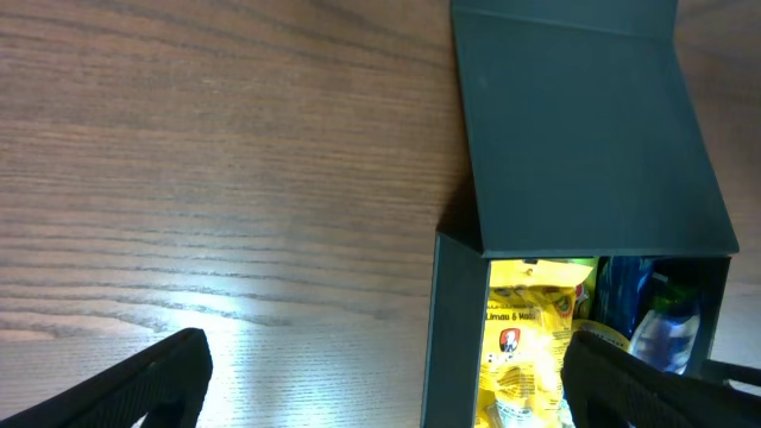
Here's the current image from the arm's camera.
how far do I still have to push forward to be even with the yellow packet located at (529, 308)
In cm, please. Format: JSON
Answer:
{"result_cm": 14.3}
How far left or right should I steer the arm to line up with the yellow packet located at (529, 308), in cm? Format: JSON Use signs: + is right.
Answer:
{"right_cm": 10.2}
